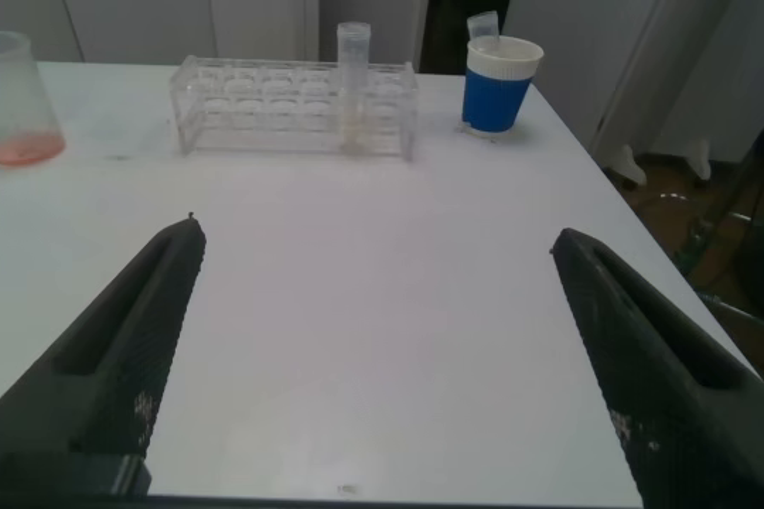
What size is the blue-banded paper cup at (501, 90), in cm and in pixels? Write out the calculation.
Real size ~ 10.4 cm
Endpoints: (498, 132), (506, 38)
Size in the image = sqrt((506 - 498)**2 + (132 - 38)**2) = 94 px
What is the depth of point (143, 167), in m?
0.454
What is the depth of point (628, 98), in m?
1.514
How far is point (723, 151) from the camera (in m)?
1.783
